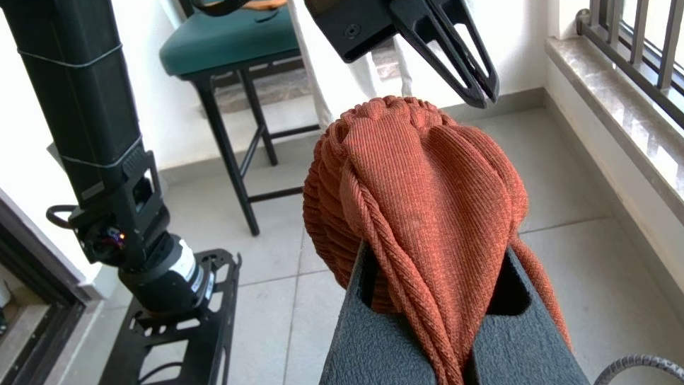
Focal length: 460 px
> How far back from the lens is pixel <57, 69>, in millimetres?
I'd estimate 390 millimetres.
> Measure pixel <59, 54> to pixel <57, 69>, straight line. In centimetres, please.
Somewhere around 1.5 centimetres.
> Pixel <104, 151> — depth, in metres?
Around 0.442 metres.
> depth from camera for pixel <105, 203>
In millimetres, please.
Around 482 millimetres.
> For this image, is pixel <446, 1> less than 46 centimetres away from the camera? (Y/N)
Y
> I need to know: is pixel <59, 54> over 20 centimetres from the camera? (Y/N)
Y
